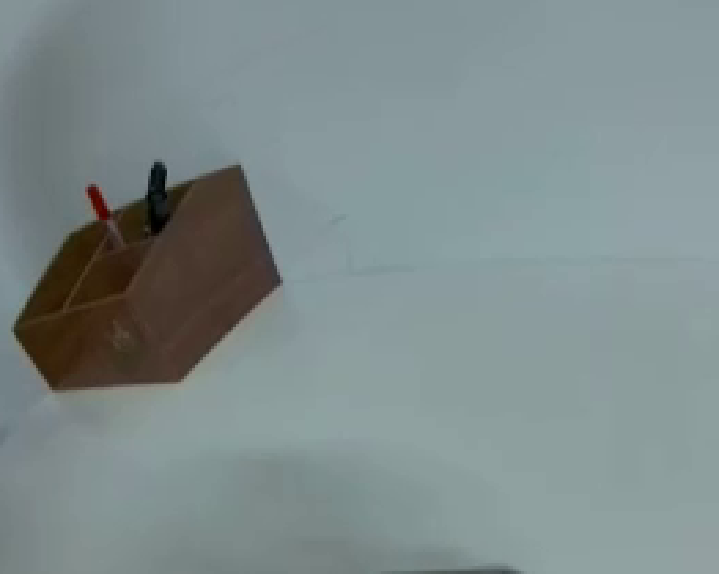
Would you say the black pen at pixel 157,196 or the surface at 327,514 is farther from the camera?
The black pen at pixel 157,196
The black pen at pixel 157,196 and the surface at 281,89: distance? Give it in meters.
Approximately 0.13m
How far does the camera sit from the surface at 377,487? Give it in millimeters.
Approximately 189mm
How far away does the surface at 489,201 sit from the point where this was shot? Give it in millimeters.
Approximately 332mm
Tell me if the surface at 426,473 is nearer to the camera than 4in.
No
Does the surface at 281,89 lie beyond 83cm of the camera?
No
